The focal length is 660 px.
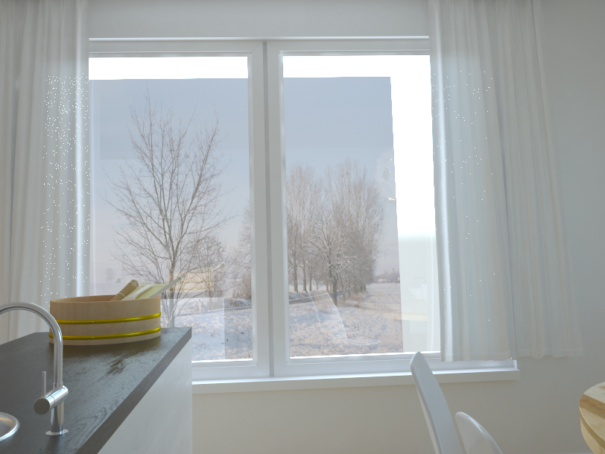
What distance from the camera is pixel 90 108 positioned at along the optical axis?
148 inches

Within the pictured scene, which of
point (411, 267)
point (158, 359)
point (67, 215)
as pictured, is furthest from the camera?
point (411, 267)

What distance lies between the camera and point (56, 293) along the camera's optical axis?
138 inches

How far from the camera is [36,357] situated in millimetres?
1959

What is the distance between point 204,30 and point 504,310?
229cm

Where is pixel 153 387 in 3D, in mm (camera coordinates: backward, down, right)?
(-1713, 402, -377)

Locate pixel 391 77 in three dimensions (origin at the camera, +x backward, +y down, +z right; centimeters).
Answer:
(-387, -89, 53)

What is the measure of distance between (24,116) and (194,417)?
6.11ft

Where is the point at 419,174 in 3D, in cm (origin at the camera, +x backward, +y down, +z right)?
(-386, -31, 68)

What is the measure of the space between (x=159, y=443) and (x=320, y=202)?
2176 millimetres

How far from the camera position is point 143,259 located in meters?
3.74

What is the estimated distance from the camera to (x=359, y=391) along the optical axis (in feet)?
12.1

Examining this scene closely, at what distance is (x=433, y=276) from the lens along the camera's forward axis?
384 centimetres

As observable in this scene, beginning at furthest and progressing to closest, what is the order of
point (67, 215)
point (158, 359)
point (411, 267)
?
1. point (411, 267)
2. point (67, 215)
3. point (158, 359)

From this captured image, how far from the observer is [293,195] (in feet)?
12.5

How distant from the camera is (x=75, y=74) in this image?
141 inches

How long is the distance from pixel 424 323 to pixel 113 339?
2.09 metres

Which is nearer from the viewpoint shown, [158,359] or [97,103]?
[158,359]

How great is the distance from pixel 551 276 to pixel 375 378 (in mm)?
1134

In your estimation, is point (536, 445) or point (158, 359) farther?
point (536, 445)

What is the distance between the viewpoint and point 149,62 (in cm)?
378

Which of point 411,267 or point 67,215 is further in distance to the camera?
point 411,267

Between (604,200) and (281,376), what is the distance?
2113 mm
